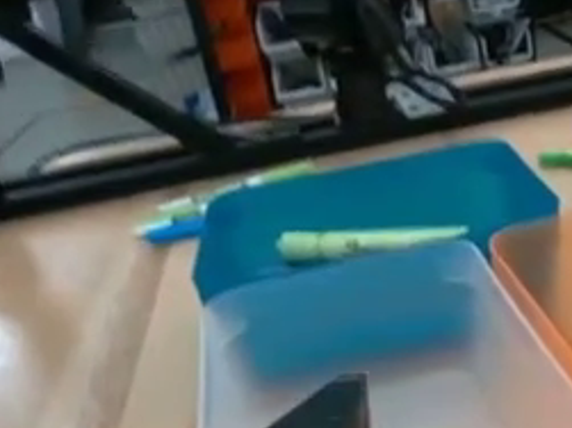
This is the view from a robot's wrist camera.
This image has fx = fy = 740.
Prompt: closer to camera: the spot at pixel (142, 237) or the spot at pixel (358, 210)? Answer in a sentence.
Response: The nearer one is the spot at pixel (358, 210).

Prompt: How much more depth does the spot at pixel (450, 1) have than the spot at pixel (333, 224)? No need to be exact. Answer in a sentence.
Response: That's about 1738 mm.

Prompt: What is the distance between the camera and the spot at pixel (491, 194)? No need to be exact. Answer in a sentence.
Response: Its depth is about 451 mm.

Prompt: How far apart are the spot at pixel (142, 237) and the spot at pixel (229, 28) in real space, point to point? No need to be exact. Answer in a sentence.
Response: That's roughly 2154 mm.

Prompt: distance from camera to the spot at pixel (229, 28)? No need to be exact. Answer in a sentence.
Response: It's roughly 2659 mm from the lens.

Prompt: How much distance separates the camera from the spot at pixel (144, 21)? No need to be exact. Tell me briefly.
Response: Roughly 2802 mm.

